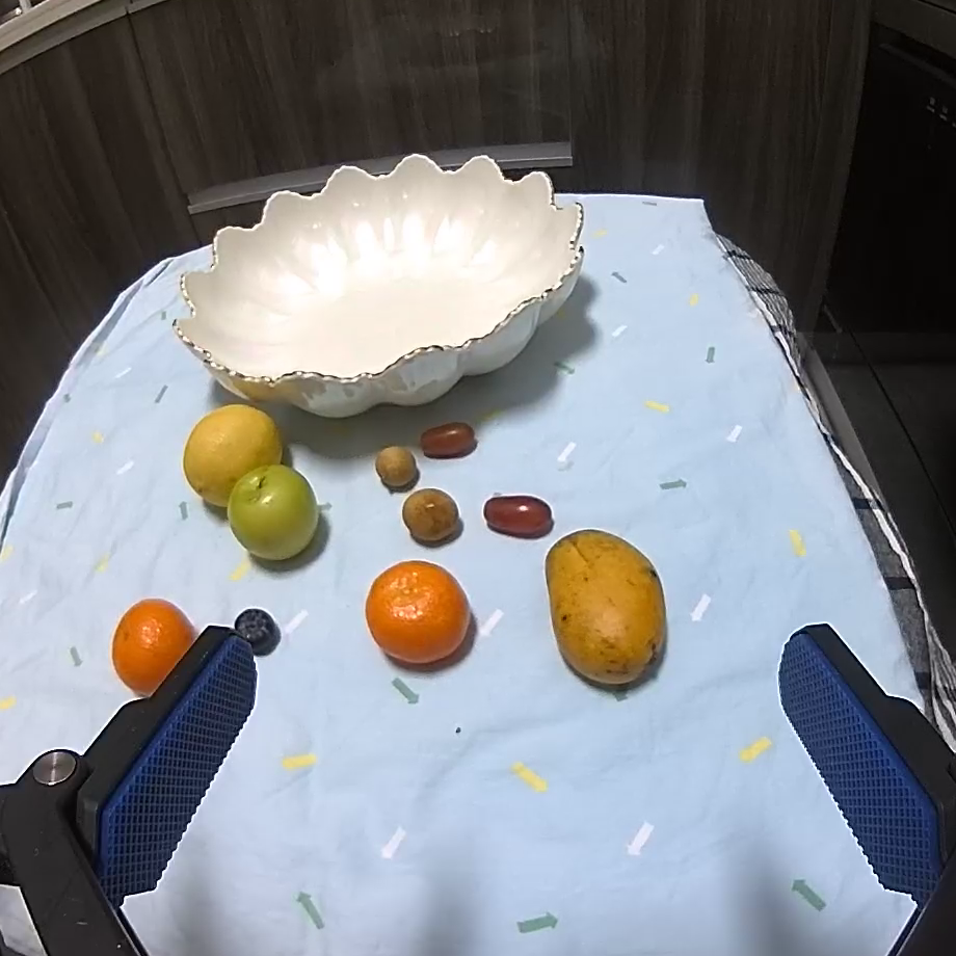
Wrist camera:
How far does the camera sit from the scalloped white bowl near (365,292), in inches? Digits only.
18.8

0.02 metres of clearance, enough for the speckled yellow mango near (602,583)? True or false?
false

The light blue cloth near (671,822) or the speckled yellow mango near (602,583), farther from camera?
speckled yellow mango

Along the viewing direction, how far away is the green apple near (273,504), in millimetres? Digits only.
296

